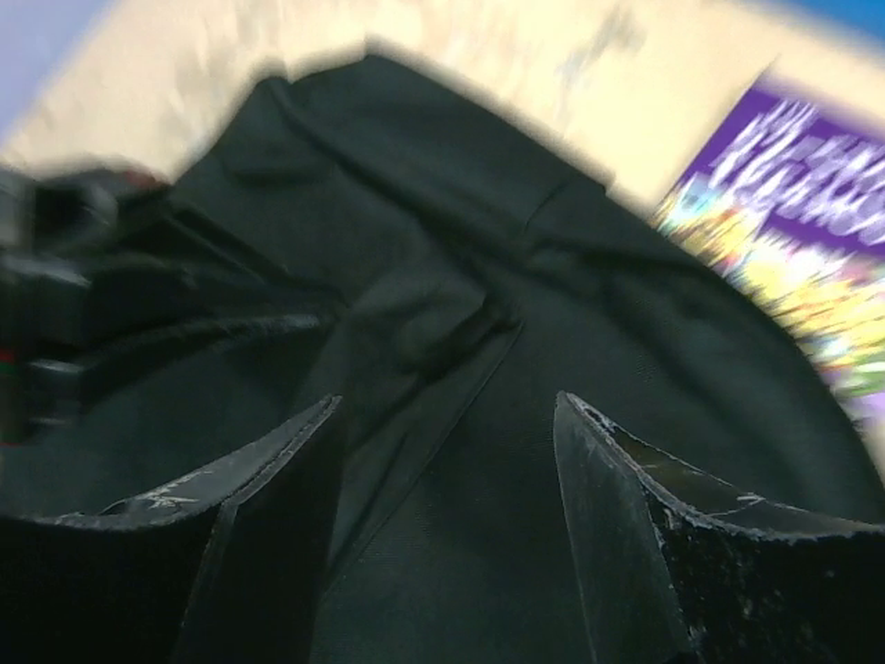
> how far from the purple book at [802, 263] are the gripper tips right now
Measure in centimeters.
approx 18.1 cm
